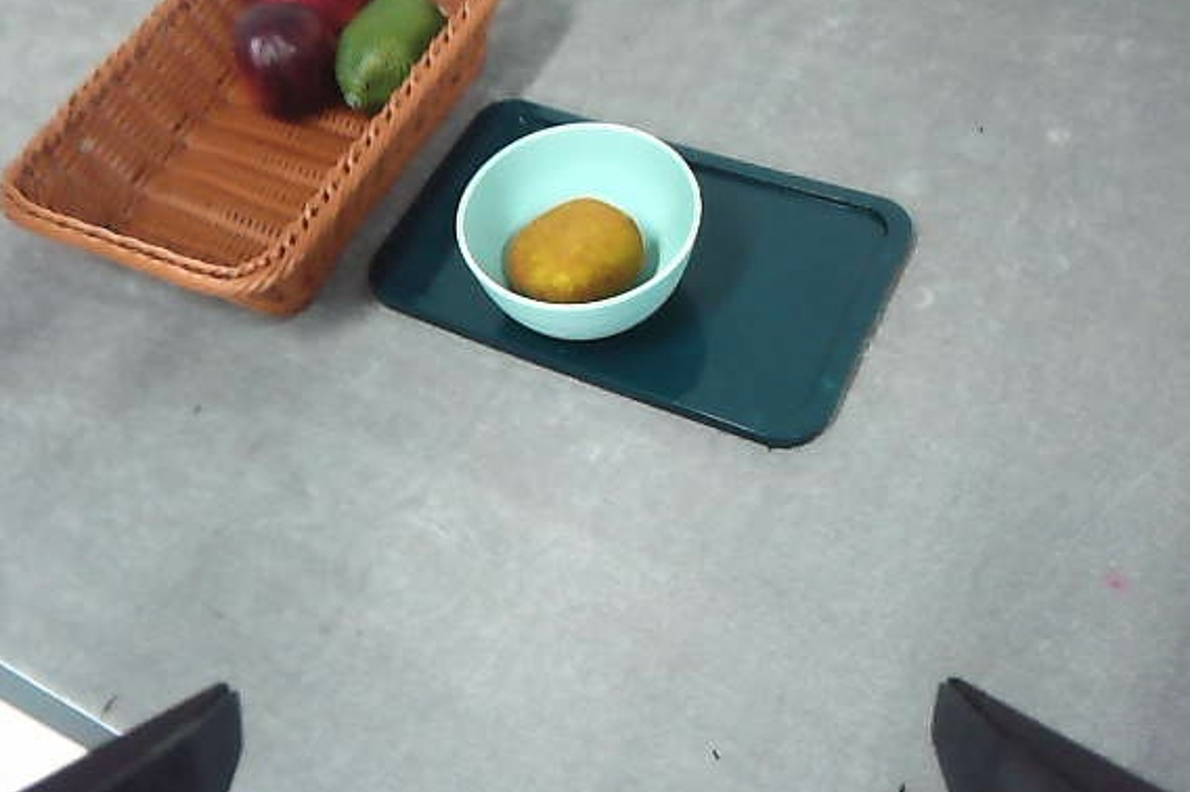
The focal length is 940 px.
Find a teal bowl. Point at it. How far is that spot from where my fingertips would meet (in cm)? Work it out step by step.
Where the fingertips would meet: at (594, 712), depth ≈ 12.3 cm
Teal bowl: at (619, 164), depth ≈ 49.4 cm
Forward = object depth − fingertip depth = 49.4 − 12.3 = 37.1 cm
Right of the fingertips ≈ 1.6 cm
Down from the fingertips ≈ -19.7 cm
Distance = √(forward² + right² + down²) = √(37.1² + 1.6² + (-19.7)²) = 42.0 cm
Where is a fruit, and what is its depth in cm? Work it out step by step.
Position in the image: (390, 32)
Edges: (348, 23), (410, 67)
Size in the image = √((410 − 348)² + (67 − 23)²) = 76 px
Real size ≈ 4.6 cm
Distance from the camera = focal length × real size ÷ size in the image = 940 × 4.6 ÷ 76 = 56.9 cm
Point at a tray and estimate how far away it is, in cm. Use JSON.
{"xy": [753, 346], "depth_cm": 48.1}
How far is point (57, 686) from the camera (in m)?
0.439
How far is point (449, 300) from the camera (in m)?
0.517
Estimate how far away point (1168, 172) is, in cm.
50.9
